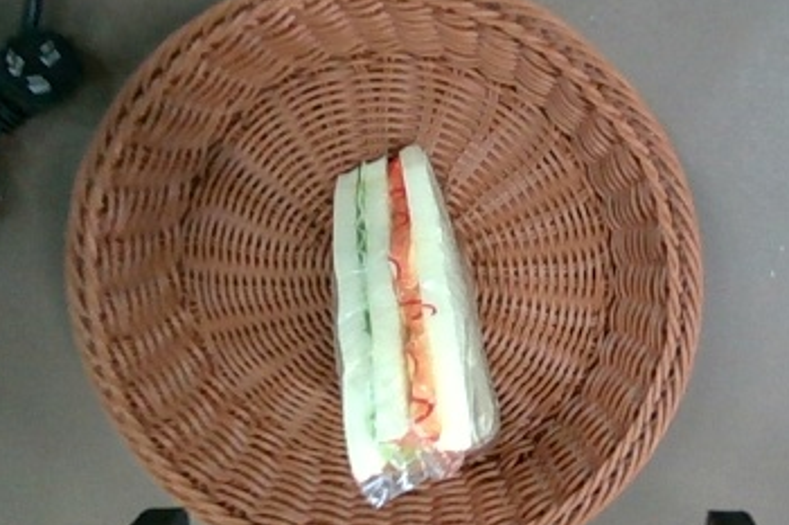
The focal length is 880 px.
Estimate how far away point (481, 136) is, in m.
0.42
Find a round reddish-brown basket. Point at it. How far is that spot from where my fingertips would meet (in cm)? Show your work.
Where the fingertips would meet: at (455, 524), depth ~ 16.3 cm
Round reddish-brown basket: at (199, 143), depth ~ 42.2 cm
Forward = object depth - fingertip depth = 42.2 - 16.3 = 25.9 cm
Right of the fingertips ~ -14.3 cm
Down from the fingertips ~ -10.1 cm
Distance = sqrt(forward**2 + right**2 + down**2) = sqrt(25.9**2 + (-14.3)**2 + (-10.1)**2) = 31.3 cm
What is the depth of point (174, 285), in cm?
44.1
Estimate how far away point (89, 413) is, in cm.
47.5
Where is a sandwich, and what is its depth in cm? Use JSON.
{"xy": [406, 323], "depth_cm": 35.9}
